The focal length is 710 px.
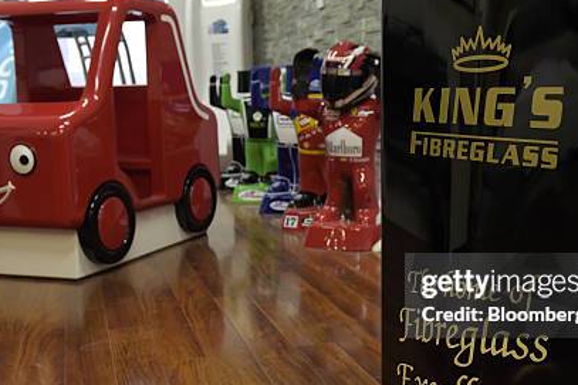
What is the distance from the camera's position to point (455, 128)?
31.6 inches

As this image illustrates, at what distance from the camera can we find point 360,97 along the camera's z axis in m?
2.49

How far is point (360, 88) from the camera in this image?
2476mm

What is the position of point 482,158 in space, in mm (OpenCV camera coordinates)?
(214, -38, 771)

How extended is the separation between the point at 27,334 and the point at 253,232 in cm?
126

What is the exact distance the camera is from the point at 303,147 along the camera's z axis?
297cm

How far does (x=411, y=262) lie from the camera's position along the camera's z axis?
89cm

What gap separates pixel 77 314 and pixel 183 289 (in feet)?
1.05

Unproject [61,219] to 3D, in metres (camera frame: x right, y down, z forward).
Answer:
(-0.67, 0.08, 2.11)

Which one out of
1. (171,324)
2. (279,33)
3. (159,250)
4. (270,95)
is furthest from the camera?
(279,33)

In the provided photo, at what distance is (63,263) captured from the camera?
2.21 m

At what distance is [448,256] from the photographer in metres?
0.83

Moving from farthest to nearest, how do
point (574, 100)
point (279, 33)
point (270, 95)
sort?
point (279, 33)
point (270, 95)
point (574, 100)

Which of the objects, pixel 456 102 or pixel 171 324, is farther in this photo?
pixel 171 324

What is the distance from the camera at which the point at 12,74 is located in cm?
399

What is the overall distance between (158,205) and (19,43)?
793 millimetres

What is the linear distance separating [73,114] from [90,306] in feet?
1.89

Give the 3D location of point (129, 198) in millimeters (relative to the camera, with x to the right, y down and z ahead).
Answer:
(-524, 19, 2361)

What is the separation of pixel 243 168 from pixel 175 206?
1.54 meters

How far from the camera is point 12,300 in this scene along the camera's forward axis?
2.02m

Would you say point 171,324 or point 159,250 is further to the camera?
point 159,250

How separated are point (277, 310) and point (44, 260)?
2.73ft

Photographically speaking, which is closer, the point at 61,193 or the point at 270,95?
the point at 61,193
